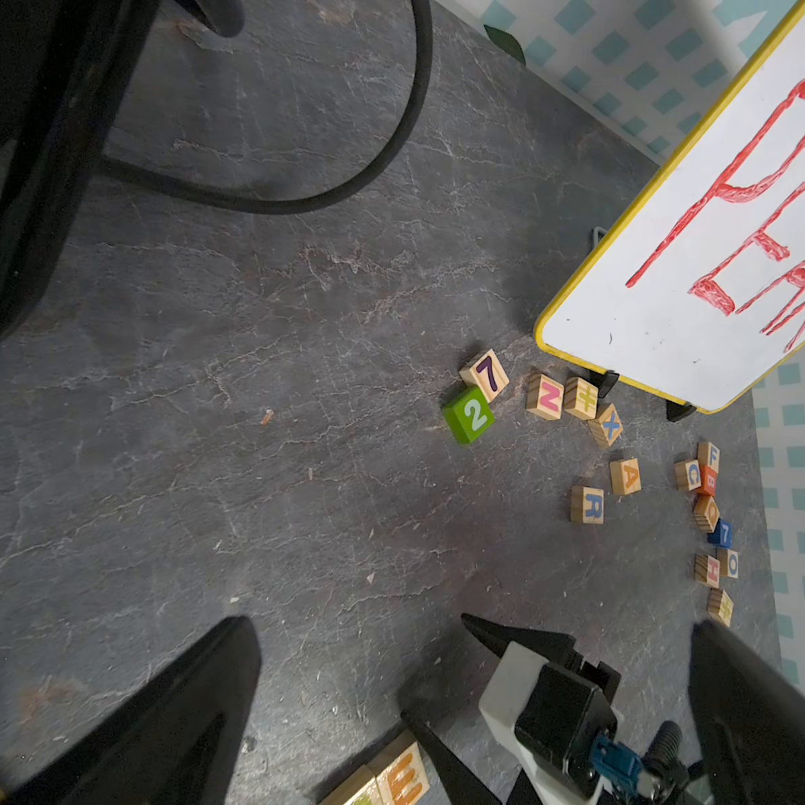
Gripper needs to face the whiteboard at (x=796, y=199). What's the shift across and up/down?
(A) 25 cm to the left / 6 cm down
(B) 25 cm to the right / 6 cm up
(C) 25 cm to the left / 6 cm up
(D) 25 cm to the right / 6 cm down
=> B
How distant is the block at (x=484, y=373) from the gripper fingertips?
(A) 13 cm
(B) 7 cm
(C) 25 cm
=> C
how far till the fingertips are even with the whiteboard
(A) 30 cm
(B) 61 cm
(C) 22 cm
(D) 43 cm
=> A
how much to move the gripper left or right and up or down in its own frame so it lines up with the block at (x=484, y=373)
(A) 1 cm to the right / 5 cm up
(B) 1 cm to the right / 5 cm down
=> B
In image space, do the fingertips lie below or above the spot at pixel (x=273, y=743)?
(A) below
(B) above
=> B
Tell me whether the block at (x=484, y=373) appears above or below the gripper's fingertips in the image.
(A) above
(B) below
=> A
